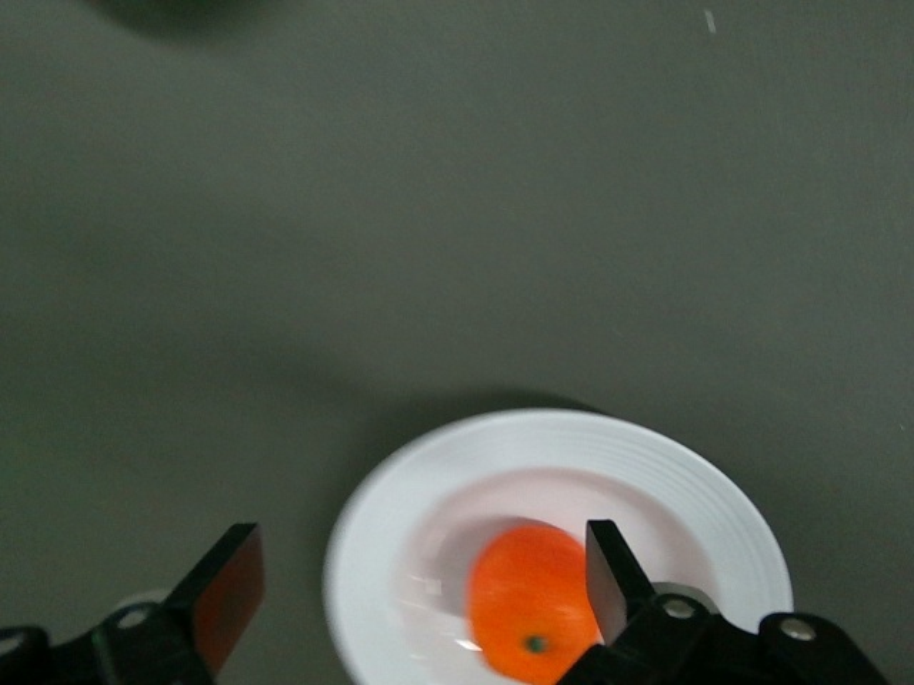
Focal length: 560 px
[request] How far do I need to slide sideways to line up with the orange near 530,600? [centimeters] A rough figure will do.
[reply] Right by 4 cm
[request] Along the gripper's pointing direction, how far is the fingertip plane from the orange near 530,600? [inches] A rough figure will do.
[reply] 3 in
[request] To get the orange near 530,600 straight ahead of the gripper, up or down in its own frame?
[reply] Down
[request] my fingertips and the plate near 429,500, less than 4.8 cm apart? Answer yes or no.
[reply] No
